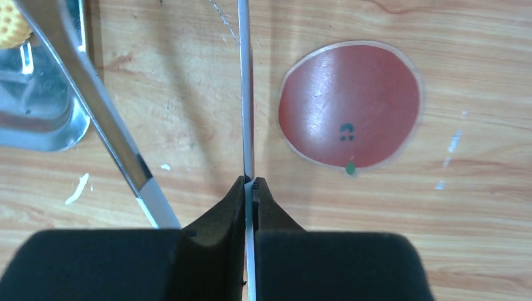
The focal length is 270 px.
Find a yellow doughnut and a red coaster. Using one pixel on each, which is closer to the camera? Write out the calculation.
Yellow doughnut: at (15, 29), depth ≈ 14.6 cm
Red coaster: at (349, 106), depth ≈ 16.6 cm
Compare the depths: 14.6 < 16.6
Closer: yellow doughnut
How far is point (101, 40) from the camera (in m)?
0.158
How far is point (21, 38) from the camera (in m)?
0.150
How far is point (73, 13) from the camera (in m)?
0.149
